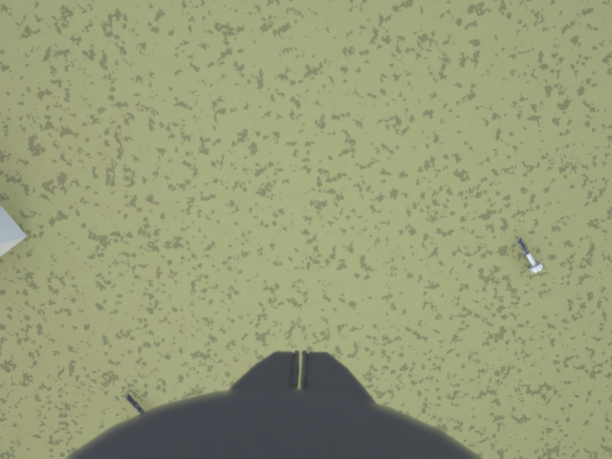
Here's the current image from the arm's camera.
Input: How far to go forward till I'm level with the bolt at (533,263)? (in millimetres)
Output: about 108 mm
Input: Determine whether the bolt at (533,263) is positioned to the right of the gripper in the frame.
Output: yes
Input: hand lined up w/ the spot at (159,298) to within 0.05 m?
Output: no
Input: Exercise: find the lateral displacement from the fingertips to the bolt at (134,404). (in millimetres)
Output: 98 mm to the left
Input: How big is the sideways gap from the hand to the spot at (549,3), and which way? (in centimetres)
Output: 12.1 cm to the right
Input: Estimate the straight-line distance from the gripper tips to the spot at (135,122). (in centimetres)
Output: about 16.0 cm
